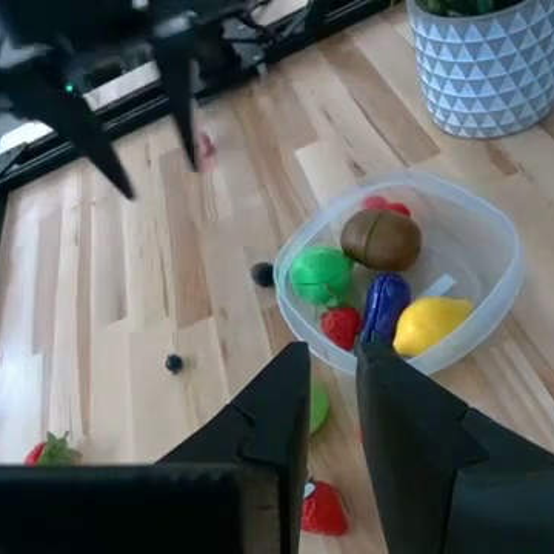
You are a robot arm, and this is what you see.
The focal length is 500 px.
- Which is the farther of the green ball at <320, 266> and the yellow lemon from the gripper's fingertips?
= green ball
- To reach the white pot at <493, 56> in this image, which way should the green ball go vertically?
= up
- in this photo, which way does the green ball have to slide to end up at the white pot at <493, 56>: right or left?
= right
